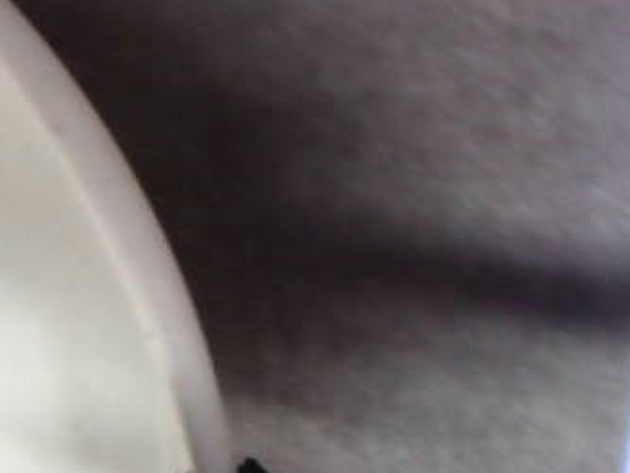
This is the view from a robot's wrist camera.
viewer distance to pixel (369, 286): 15.6 centimeters.
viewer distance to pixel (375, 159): 15.1 centimeters.
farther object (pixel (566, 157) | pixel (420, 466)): Pixel (420, 466).
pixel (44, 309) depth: 14.5 centimeters.
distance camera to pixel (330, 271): 15.6 centimeters.
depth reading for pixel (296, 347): 16.2 centimeters.
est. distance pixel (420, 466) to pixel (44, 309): 7.7 centimeters.
